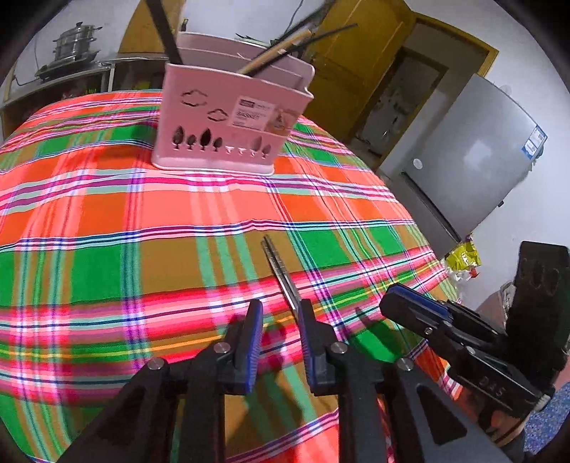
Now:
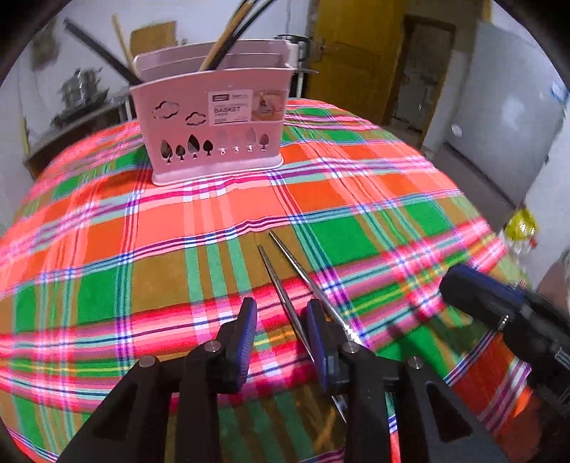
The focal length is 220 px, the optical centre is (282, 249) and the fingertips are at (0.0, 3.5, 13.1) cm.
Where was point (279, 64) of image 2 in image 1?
[299, 86]
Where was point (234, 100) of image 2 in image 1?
[257, 109]
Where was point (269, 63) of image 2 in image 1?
[291, 83]
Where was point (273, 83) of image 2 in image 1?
[294, 104]
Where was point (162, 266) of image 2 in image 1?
[172, 250]
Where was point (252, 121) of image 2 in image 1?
[264, 131]
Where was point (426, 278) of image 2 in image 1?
[384, 287]
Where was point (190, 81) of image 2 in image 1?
[227, 80]
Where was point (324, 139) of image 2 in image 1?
[307, 156]
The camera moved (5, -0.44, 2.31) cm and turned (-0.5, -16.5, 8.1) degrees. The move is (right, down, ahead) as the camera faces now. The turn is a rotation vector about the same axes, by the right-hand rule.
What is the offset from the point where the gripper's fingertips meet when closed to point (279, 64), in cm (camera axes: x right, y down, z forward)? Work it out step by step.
Match in image 1: (299, 86)
Lens distortion: noticeable, but triangulation still works here
Corrected for the turn = (299, 86) rotated by (0.5, 16.5, -8.1) degrees = (341, 69)
Shift in x = 341 - 279 = 62 px
Pixels from centre = 341 - 282 = 59 px
Depth = (focal length · move right - pixels from centre · move ahead) / shift = (220 · 5 - 59 · 2.31) / 62 = (1100 - 136.29) / 62 = 963.71 / 62 = 15.5 cm
Right of the camera ≈ -0.3 cm
Down from the camera ≈ -17.7 cm
From the fingertips = (right, down, depth) - fingertips = (-0.3, -17.7, 15.5) - (0.0, 3.5, 13.1) = (-0.3, -21.2, 2.4) cm
If I closed now, would that point be between the fingertips? no
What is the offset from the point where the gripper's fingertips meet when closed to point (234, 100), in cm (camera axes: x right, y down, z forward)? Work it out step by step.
Match in image 1: (257, 109)
Lens distortion: noticeable, but triangulation still works here
Corrected for the turn = (257, 109) rotated by (0.5, 16.5, -8.1) degrees = (301, 107)
Shift in x = 301 - 234 = 67 px
Pixels from centre = 301 - 282 = 19 px
Depth = (focal length · move right - pixels from centre · move ahead) / shift = (220 · 5 - 19 · 2.31) / 67 = (1100 - 43.89) / 67 = 1056.11 / 67 = 15.8 cm
Right of the camera ≈ -4.2 cm
Down from the camera ≈ -13.1 cm
From the fingertips = (right, down, depth) - fingertips = (-4.2, -13.1, 15.8) - (0.0, 3.5, 13.1) = (-4.2, -16.6, 2.7) cm
If I closed now, would that point be between the fingertips? no
